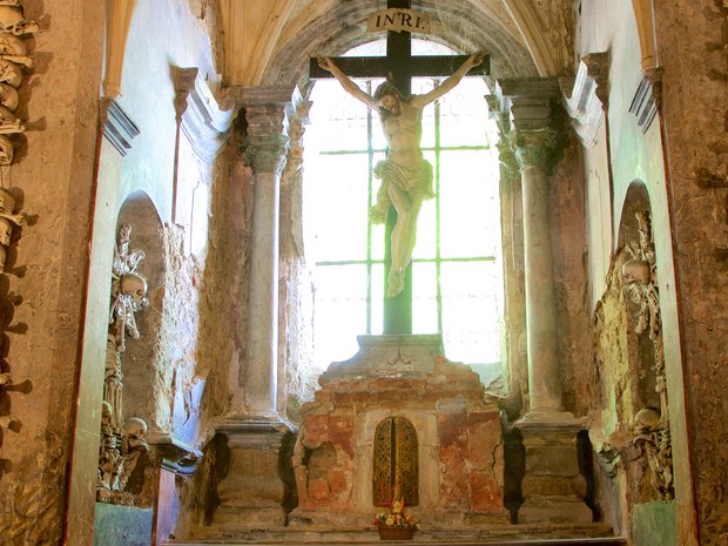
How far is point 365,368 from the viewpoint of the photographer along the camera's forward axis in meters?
9.41

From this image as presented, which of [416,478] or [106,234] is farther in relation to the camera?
[416,478]

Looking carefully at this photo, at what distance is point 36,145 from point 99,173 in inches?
16.0

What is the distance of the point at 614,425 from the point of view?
27.4ft

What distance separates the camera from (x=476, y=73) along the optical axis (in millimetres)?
10490

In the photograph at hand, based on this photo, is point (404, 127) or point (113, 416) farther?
point (404, 127)

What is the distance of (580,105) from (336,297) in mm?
3254

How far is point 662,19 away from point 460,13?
4.49m

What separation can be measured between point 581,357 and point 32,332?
5025mm

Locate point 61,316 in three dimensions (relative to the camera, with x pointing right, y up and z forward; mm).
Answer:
(-1788, -258, 6445)

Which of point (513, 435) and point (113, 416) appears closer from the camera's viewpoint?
point (113, 416)

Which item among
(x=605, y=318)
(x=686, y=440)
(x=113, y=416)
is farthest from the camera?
(x=605, y=318)

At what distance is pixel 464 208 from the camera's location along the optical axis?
11221mm

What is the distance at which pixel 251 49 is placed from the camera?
1055 centimetres

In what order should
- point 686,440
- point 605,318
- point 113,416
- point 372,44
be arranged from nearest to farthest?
point 686,440 → point 113,416 → point 605,318 → point 372,44

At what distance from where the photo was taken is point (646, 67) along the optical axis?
6.75 meters

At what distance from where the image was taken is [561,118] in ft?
33.5

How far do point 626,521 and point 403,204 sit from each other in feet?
11.5

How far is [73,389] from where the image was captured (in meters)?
6.38

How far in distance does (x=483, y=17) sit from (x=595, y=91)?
251 cm

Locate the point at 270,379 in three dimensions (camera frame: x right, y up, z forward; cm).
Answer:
(-85, -97, 982)

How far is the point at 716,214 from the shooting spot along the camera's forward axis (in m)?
6.19

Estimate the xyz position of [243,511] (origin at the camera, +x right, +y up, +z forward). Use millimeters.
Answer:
(-1020, -2022, 9166)
